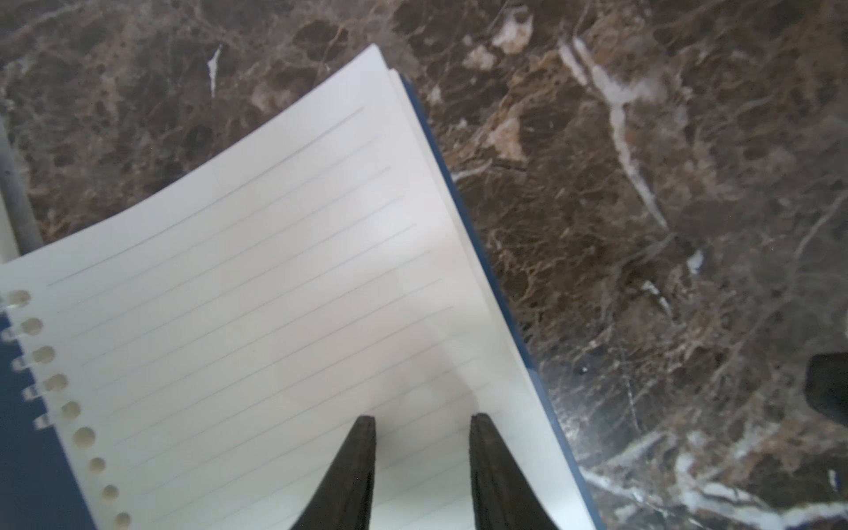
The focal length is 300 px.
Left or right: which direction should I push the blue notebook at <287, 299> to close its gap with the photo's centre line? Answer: right
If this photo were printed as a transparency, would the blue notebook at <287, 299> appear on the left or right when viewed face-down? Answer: right
